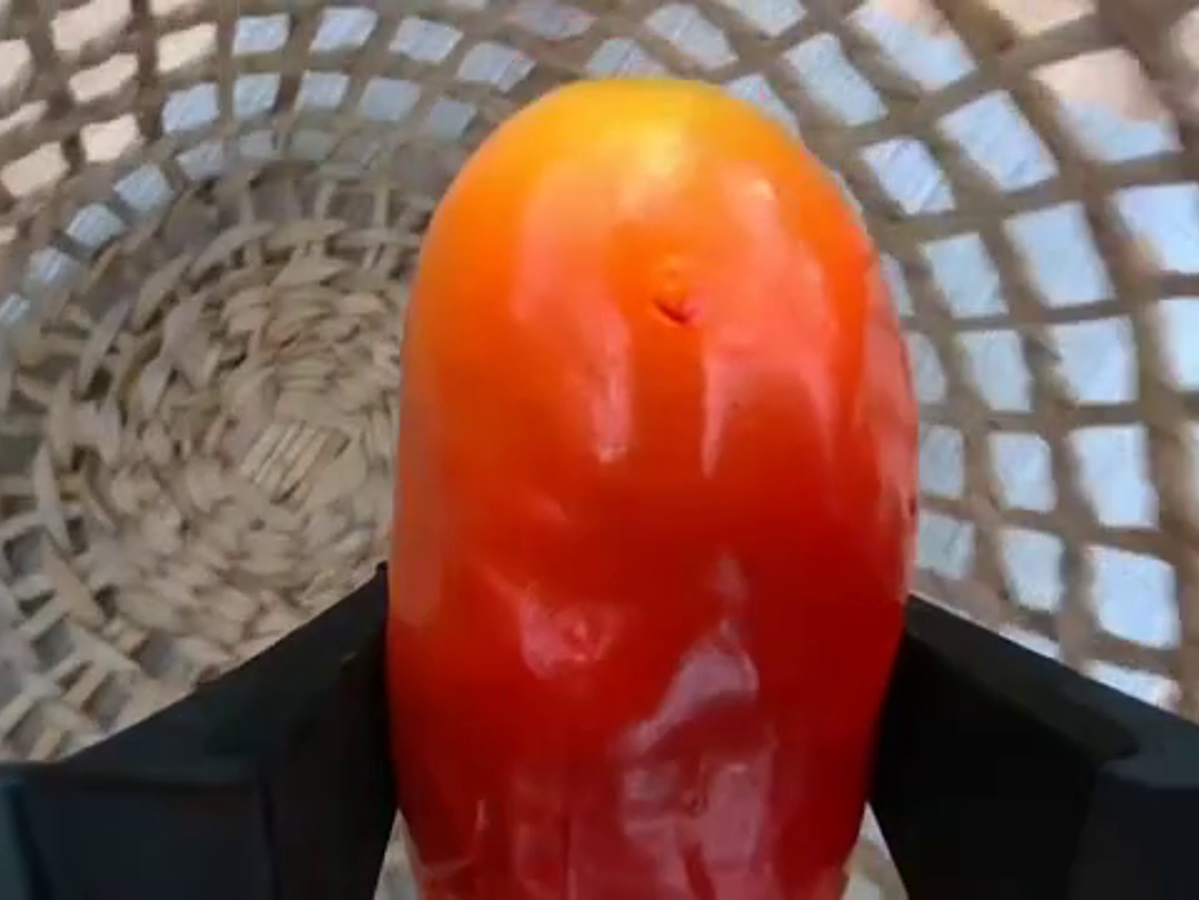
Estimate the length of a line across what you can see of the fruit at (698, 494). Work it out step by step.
Real size: about 5.0 cm
Endpoints: (398, 484), (915, 502)
Size in pixels = sqrt((915 - 398)^2 + (502 - 484)^2) = 517 px
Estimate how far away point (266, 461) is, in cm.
23.4
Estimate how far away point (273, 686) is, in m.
0.07
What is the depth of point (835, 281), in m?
0.07
